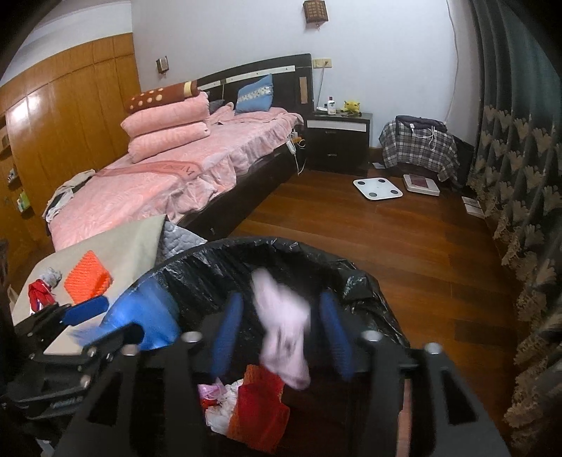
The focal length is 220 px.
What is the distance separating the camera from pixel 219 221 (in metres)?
1.050

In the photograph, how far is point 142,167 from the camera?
100.7 centimetres

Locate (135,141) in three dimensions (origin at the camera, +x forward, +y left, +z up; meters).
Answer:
(1.086, 0.970, 0.656)

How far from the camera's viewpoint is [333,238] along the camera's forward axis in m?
1.056

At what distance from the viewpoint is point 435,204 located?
1.175 metres

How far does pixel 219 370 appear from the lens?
67mm

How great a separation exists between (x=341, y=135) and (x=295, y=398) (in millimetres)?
1585

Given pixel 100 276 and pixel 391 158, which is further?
pixel 391 158

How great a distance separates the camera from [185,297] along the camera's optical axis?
0.278 metres

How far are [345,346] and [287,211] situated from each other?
1230 mm

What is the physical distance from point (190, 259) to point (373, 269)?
2.616ft

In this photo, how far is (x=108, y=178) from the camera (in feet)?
3.473

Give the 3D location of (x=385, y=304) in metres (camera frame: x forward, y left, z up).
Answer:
(0.170, -0.092, -0.057)

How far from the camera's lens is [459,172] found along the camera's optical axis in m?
1.190

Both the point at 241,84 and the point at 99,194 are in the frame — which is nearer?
the point at 99,194

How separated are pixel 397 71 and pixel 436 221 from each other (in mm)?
1242

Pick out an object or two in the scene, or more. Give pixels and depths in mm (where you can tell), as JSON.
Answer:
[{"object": "grey scrap", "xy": [52, 274]}, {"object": "red scrap", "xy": [40, 292]}, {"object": "blue bag", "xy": [144, 316]}, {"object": "black liner", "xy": [281, 246], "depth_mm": 267}, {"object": "pink knitted cloth", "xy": [284, 334]}, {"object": "nightstand", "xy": [337, 141], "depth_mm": 1454}]
